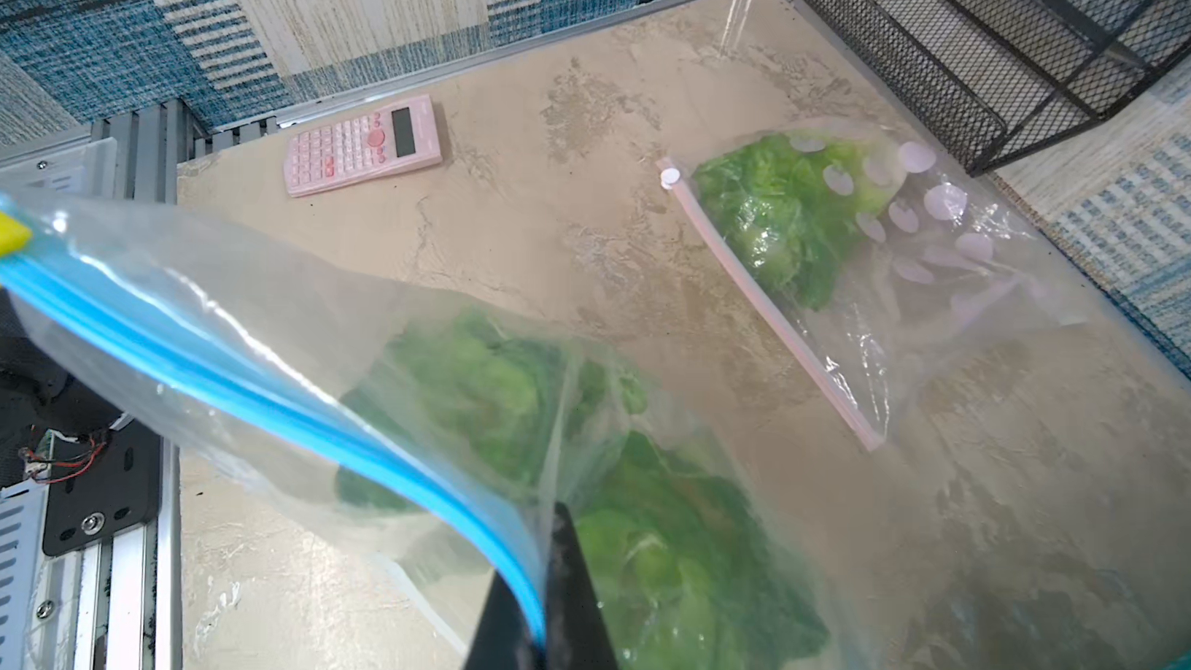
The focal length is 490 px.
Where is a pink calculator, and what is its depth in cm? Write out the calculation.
Location: (388, 142)
Edge pixels: (284, 165), (435, 127)
Apparent span = √((435 - 284)² + (165 - 127)²) = 156 px
Real span ≈ 15.5 cm
Distance from the camera = focal length · real span / apparent span = 490 · 15.5 / 156 = 48.7 cm
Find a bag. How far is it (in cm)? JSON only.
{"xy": [831, 190], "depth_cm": 35.7}
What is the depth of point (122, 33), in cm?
48.3
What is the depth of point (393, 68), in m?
0.618
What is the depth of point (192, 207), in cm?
48.2
